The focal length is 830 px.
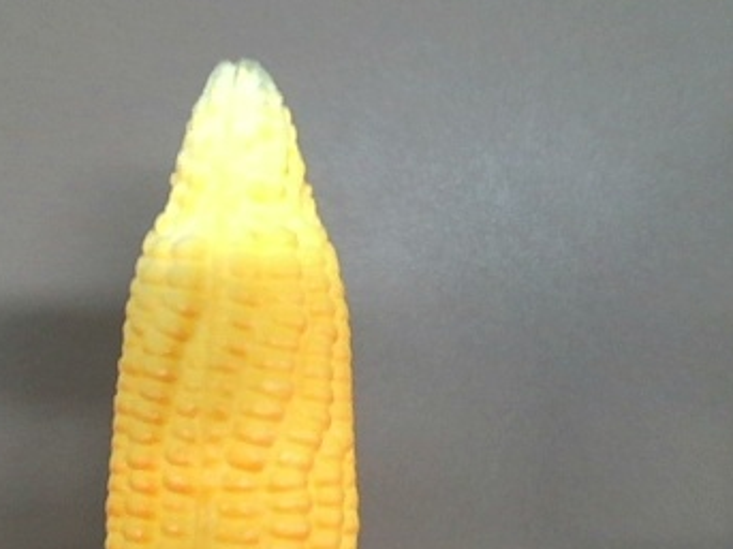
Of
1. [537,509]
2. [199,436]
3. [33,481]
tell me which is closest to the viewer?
[199,436]

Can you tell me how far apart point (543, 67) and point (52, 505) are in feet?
0.602

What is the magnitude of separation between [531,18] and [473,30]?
0.054ft

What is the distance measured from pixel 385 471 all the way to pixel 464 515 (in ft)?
0.088

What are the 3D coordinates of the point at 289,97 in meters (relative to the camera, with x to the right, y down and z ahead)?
(-0.021, -0.048, 0.231)

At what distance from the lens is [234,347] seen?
13.1 cm

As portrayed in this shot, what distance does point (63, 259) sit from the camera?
221mm

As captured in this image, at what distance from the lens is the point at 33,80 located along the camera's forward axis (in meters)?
0.221

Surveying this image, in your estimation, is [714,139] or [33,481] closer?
[33,481]

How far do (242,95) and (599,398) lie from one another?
5.87 inches

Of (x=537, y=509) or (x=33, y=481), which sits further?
(x=537, y=509)

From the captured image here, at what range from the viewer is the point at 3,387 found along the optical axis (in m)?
0.219

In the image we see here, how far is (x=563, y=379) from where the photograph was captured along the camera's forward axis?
0.792 ft

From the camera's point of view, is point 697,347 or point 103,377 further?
point 697,347

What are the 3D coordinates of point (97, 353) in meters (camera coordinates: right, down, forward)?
(-0.075, 0.022, 0.223)

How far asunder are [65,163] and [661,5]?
0.170m

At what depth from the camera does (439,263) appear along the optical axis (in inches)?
9.31

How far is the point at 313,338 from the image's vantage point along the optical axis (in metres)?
0.135

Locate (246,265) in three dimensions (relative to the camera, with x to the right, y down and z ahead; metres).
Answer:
(-0.019, -0.001, 0.134)

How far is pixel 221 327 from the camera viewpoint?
0.132 meters

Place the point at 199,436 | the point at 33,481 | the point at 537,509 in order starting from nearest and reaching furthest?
the point at 199,436 → the point at 33,481 → the point at 537,509

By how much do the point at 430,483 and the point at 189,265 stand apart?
12.8cm

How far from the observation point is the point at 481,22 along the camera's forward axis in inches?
9.39
